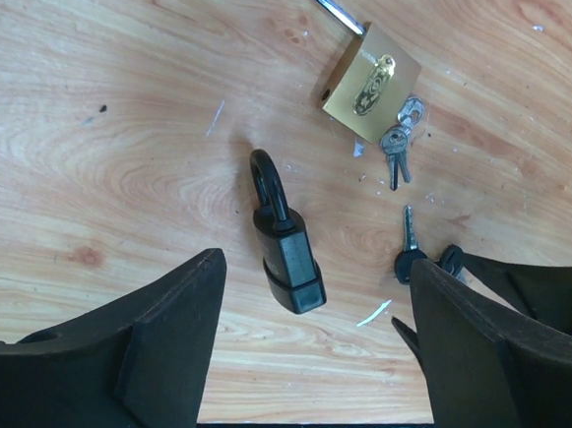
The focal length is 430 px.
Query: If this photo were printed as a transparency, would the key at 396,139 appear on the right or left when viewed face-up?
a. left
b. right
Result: b.
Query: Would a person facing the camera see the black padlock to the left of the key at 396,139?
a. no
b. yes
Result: a.
